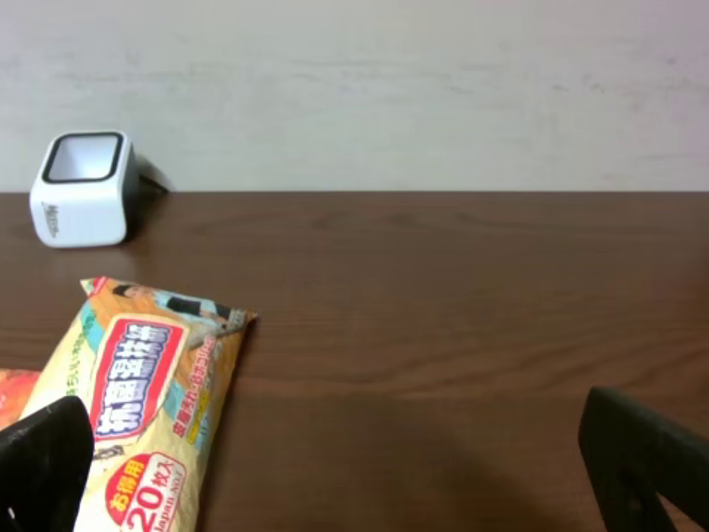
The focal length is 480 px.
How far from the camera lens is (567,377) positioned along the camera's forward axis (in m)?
0.334

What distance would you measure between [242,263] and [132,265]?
106 millimetres

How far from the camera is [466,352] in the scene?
35.3 centimetres

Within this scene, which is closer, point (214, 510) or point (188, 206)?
point (214, 510)

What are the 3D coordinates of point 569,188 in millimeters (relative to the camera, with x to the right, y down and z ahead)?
(274, -99, 627)

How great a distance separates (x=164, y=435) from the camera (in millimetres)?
236

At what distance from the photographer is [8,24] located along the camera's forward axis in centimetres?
48.9

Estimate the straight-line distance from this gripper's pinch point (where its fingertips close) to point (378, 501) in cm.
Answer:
18.1

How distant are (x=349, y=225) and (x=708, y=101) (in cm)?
45.2

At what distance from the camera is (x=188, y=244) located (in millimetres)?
481

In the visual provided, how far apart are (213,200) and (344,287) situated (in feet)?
0.801

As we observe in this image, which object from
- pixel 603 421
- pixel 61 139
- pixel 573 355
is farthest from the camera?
pixel 61 139

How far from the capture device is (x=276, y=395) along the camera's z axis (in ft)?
1.024

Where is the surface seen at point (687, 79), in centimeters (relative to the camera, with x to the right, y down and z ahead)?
(38.3, -21.5, 56.8)

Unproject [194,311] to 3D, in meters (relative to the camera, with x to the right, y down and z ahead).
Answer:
(-0.109, 0.031, 0.320)

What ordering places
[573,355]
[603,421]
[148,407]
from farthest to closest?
1. [573,355]
2. [148,407]
3. [603,421]

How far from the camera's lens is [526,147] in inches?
23.47

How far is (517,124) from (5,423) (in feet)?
1.864

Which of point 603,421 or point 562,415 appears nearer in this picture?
point 603,421

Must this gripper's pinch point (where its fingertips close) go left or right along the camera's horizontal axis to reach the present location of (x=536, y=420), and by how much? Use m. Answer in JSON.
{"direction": "right", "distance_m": 0.118}

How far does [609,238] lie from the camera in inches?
20.00

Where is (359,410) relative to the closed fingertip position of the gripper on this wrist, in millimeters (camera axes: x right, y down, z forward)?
(8, 56, 209)

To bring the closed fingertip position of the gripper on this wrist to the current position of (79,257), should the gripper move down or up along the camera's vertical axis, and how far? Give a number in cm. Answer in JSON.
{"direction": "up", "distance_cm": 4.2}

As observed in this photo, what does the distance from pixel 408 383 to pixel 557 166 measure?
1.354ft

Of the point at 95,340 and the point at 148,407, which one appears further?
the point at 95,340

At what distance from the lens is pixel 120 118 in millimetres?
547

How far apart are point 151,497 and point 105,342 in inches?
3.96
